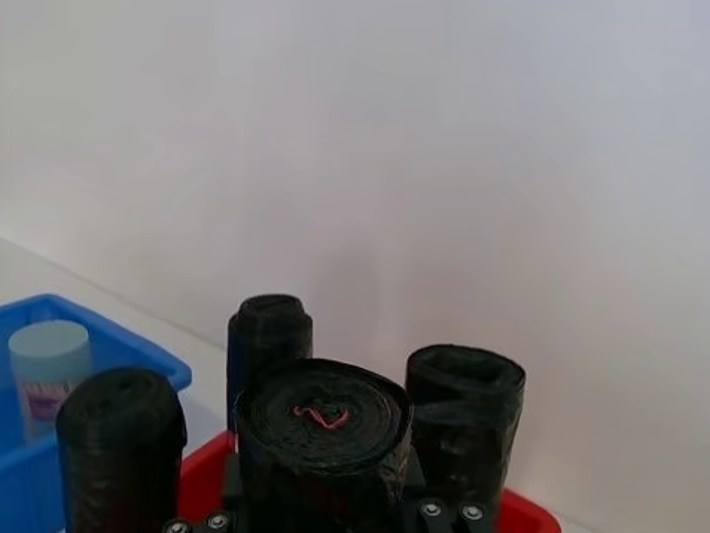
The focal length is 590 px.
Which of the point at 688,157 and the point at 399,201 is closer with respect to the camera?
the point at 688,157

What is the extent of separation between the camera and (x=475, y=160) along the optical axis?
372 mm

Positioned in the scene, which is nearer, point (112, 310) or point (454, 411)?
point (454, 411)

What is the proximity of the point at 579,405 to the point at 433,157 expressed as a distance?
0.182m

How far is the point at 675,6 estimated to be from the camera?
0.979 feet

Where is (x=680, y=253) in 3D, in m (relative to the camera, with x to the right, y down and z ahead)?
(0.172, -0.006, 0.323)

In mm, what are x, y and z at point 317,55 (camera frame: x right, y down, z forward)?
(-26, -147, 413)

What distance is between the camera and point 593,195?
34.0 cm

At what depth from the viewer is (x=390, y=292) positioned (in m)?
0.430

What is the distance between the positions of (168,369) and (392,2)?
0.907 ft

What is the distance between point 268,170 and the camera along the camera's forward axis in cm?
46.4

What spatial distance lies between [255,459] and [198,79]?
41.3 cm

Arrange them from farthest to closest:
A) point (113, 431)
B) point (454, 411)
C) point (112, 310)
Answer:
point (112, 310)
point (454, 411)
point (113, 431)

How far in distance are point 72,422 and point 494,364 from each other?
0.158 m

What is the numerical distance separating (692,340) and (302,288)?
269 mm

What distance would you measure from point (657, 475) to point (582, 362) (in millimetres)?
79

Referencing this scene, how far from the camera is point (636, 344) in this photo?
13.65 inches

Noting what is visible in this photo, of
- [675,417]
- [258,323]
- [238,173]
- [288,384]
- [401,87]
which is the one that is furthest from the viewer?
[238,173]

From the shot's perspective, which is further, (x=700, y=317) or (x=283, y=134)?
(x=283, y=134)

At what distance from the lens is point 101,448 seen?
6.90 inches

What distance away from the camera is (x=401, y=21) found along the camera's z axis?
375mm

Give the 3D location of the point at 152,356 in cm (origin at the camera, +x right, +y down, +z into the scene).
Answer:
(-13.9, 6.2, 39.0)

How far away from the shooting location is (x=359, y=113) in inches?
16.04
